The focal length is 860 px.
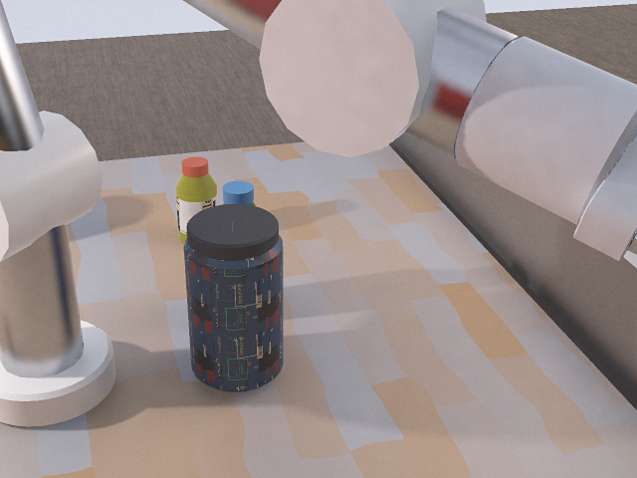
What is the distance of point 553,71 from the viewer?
41.8 cm

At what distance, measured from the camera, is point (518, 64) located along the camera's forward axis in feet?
1.38

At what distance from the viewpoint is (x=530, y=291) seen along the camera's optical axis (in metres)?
0.94

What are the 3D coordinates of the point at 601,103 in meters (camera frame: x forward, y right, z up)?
(0.407, 0.133, 0.064)

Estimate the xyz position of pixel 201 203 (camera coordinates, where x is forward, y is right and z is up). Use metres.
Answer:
(0.972, -0.133, 0.040)

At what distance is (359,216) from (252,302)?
15.00 inches

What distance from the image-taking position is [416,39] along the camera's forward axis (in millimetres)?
419

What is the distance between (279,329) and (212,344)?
0.202ft

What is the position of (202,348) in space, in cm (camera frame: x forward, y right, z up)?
(74.7, -10.2, -9.5)

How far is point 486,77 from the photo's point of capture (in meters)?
0.42

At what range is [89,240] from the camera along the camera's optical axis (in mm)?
1007

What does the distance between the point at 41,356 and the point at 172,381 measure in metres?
0.12

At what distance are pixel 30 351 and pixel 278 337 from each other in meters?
0.21

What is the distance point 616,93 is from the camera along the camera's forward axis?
0.41m

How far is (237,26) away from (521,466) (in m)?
0.42

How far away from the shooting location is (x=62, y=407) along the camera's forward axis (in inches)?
28.06

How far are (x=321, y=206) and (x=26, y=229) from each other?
51.4cm

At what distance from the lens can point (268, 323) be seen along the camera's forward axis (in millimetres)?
739
